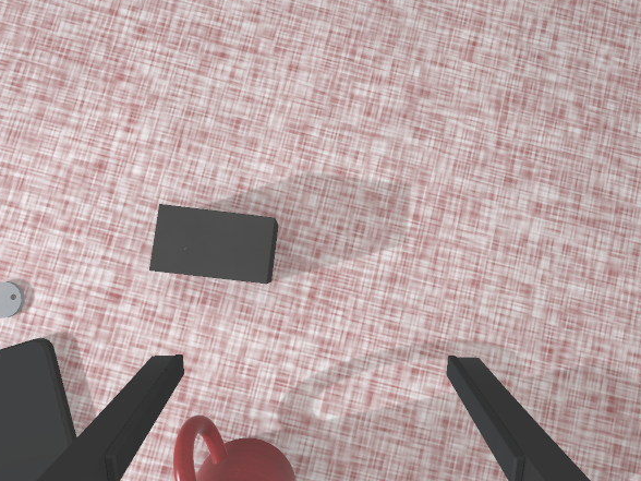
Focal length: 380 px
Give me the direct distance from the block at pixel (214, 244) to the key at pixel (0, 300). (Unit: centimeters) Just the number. 16.3
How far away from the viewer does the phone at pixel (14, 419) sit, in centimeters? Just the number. 25.0
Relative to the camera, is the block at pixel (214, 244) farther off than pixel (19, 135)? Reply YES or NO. NO.
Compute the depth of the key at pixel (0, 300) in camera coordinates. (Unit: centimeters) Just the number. 25.9
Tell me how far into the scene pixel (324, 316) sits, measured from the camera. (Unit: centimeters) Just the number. 27.4
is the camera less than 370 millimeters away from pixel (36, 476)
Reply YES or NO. YES.
